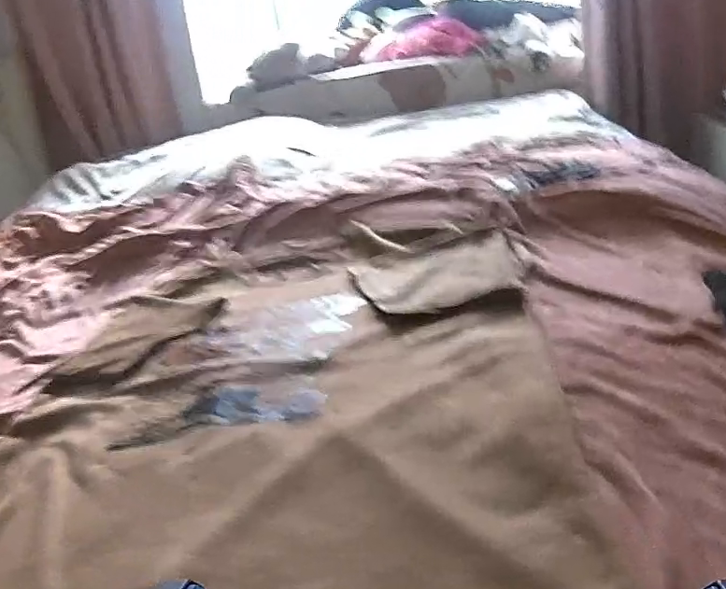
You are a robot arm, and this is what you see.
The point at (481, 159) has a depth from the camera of 0.994 m.
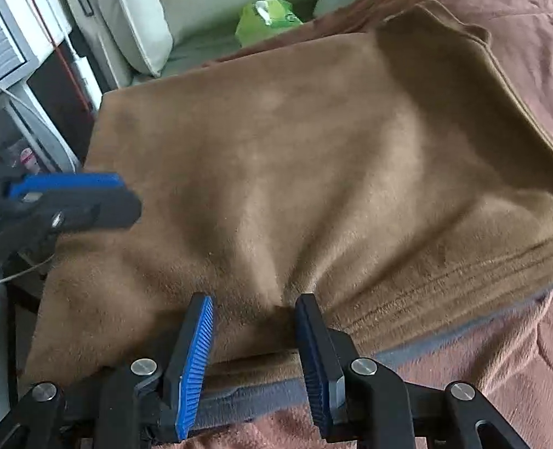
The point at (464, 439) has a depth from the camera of 0.053 m.
